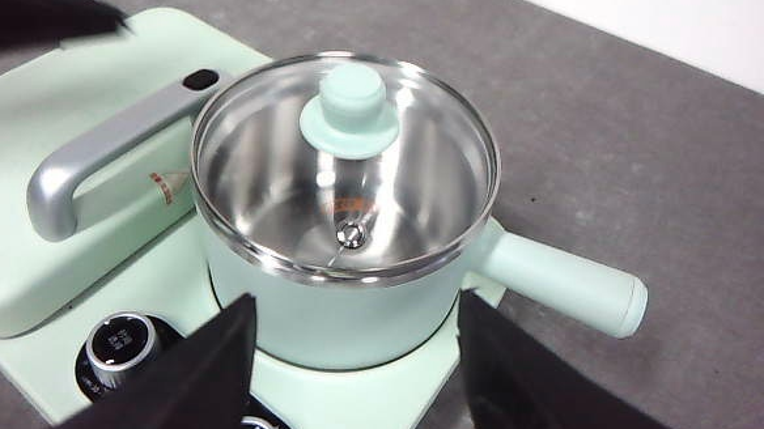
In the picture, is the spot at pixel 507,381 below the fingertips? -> yes
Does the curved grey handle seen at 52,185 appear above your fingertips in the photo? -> yes
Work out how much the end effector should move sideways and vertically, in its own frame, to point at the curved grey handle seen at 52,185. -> left: 16 cm and down: 4 cm
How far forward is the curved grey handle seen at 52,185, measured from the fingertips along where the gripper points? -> 18 cm
